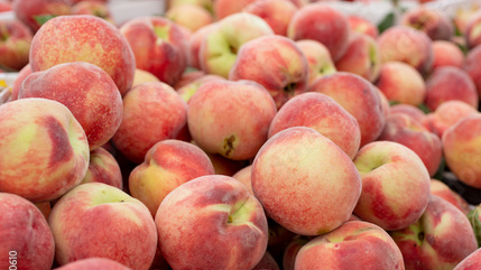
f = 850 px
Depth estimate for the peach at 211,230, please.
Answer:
514 mm
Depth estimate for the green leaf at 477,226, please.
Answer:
654 mm
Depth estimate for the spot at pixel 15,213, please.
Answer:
464 mm
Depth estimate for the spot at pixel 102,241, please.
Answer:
487 mm
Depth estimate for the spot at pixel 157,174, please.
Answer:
569 mm
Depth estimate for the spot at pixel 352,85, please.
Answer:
653 mm
